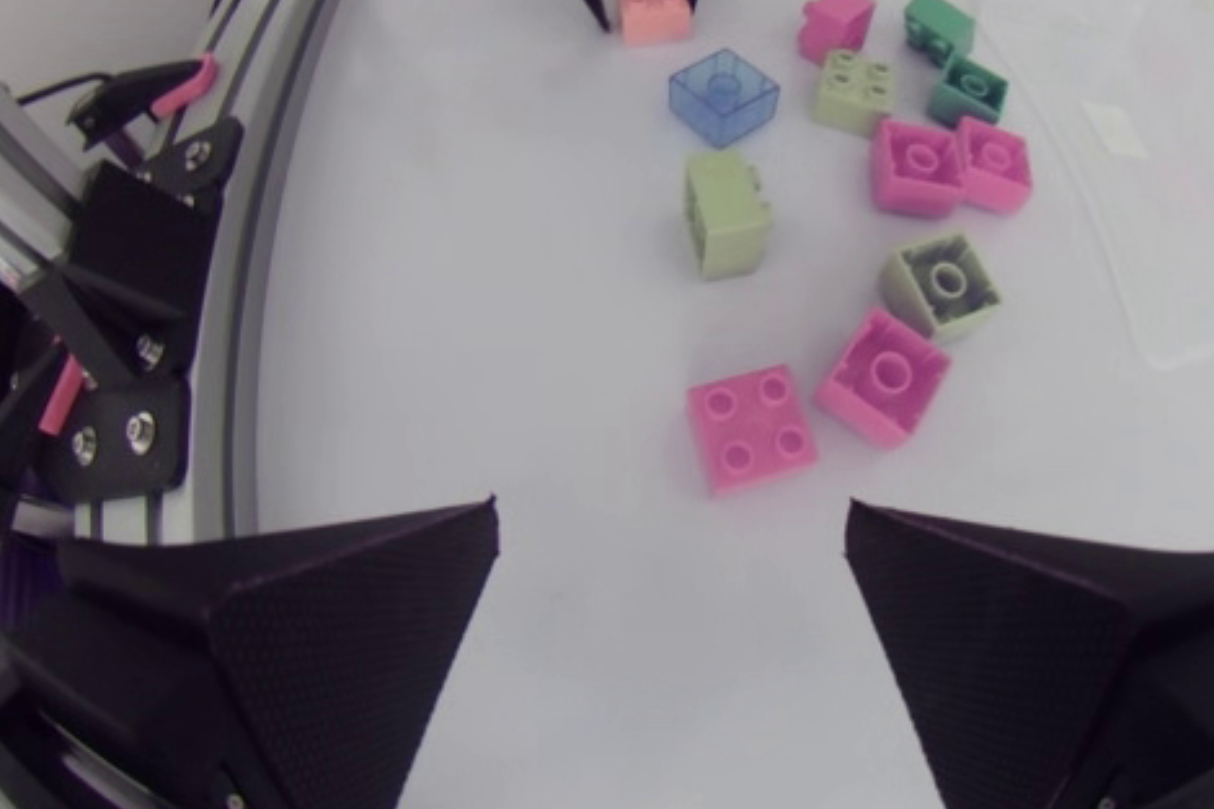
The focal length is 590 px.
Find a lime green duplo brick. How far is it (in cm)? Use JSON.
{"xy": [729, 215], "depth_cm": 17.8}
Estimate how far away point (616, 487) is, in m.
0.18
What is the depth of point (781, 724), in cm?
15.2
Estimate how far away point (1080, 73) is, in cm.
26.3
